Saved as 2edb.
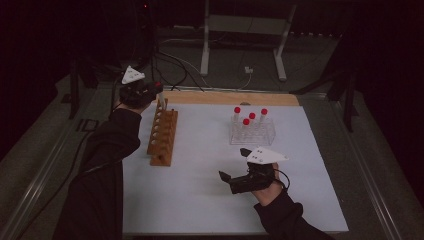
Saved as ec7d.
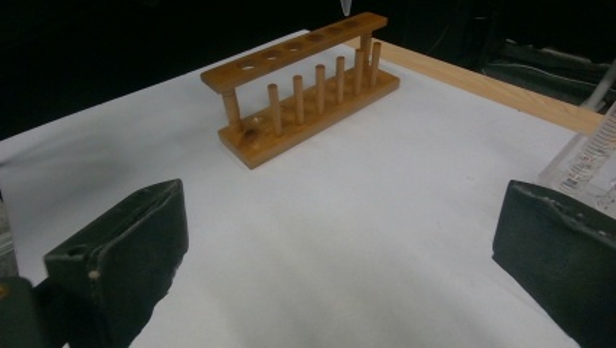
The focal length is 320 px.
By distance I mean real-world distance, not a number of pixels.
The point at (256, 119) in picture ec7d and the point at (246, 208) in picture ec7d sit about 122 mm from each other.
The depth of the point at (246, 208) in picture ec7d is 291 mm.
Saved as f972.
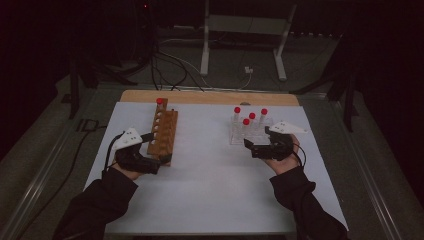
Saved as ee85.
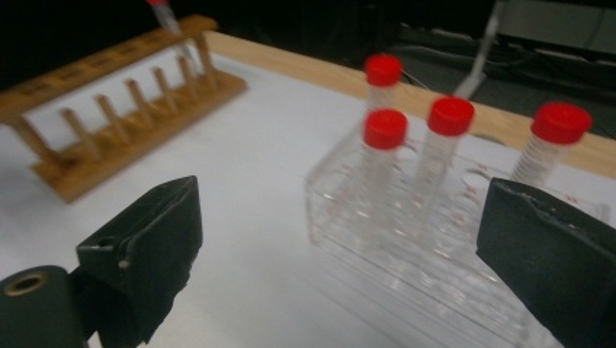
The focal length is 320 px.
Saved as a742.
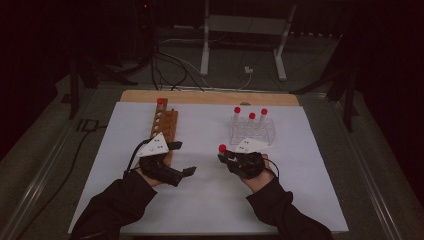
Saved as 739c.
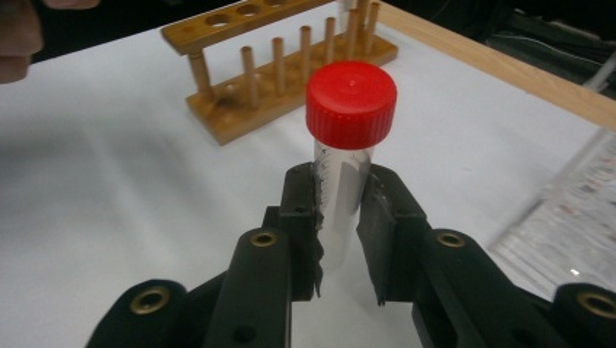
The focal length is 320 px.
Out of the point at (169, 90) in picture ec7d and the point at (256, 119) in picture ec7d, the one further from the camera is the point at (169, 90) in picture ec7d.
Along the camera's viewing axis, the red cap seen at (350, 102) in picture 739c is 58 mm out.
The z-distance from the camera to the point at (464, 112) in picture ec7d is 383 mm.
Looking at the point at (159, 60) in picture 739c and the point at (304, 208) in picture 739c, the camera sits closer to the point at (304, 208) in picture 739c.
